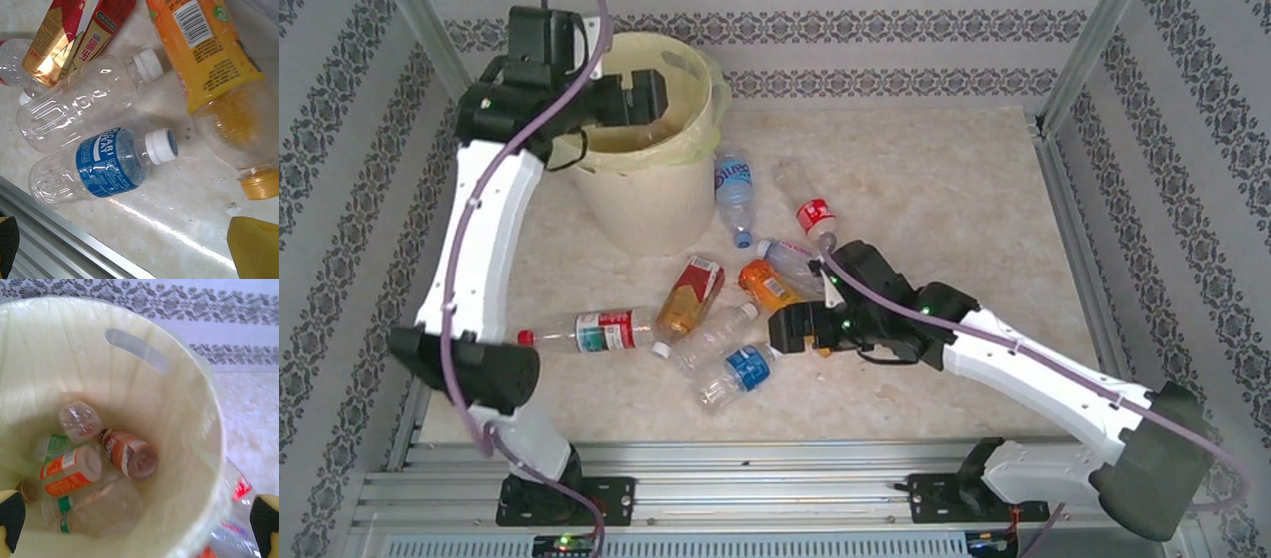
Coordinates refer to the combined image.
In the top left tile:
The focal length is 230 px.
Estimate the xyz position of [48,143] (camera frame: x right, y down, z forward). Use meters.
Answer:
(-0.099, 0.004, 0.241)

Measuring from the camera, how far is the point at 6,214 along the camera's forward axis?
348 millimetres

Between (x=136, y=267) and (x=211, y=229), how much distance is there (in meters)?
0.097

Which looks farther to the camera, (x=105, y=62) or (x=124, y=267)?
(x=124, y=267)

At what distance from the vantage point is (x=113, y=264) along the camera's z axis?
0.888 feet

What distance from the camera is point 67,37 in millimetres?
231

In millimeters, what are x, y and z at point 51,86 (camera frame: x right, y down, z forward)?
(-101, -61, 254)

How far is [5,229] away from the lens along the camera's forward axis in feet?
0.264

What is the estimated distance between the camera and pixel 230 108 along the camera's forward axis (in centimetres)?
16.9

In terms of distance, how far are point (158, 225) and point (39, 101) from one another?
0.182m

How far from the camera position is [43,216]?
319mm

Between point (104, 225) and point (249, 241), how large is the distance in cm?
21.7

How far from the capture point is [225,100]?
0.167m

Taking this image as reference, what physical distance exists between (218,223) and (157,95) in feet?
0.468

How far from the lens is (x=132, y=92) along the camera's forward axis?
241 millimetres

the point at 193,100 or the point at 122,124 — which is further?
the point at 122,124

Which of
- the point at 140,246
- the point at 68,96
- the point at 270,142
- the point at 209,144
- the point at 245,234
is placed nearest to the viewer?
the point at 245,234
